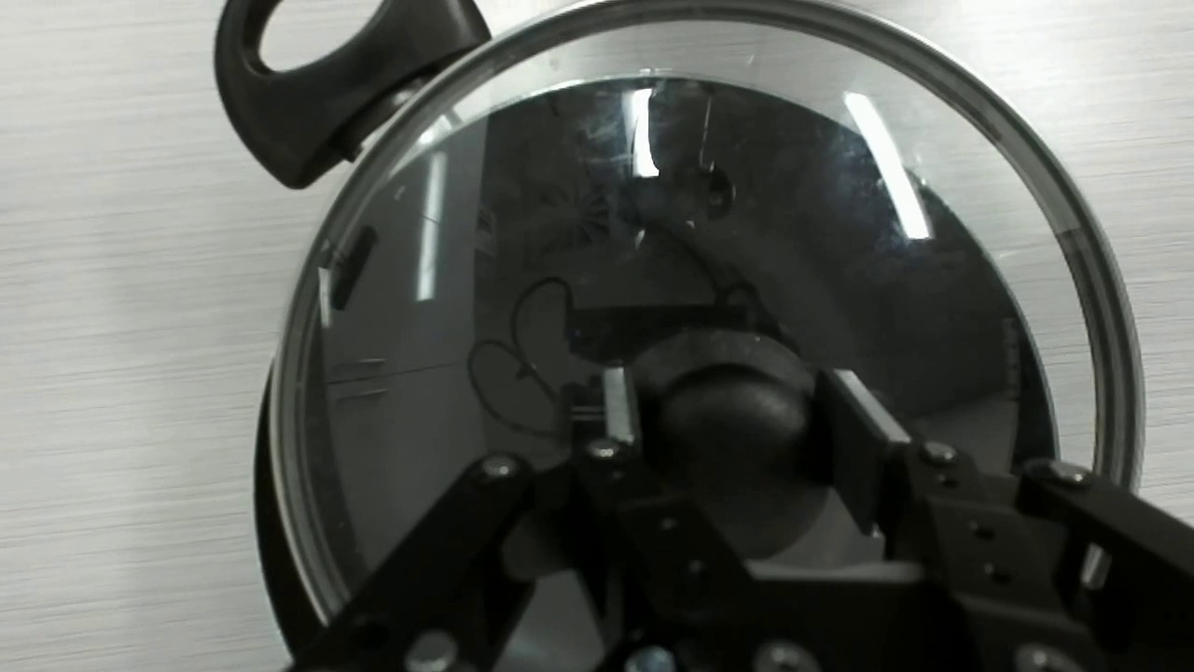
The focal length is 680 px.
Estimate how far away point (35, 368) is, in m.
0.306
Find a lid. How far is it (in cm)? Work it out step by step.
Position in the image: (686, 166)
Edge pixels: (284, 338), (1087, 208)
Size in the image = √((1087 − 284)² + (338 − 208)²) = 813 px
Real size ≈ 24.0 cm
Distance from the camera = focal length × real size / size in the image = 680 × 24.0 / 813 = 20.1 cm
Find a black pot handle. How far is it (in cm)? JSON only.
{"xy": [304, 110], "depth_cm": 20.6}
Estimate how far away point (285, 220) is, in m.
0.308
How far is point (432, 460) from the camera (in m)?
0.211
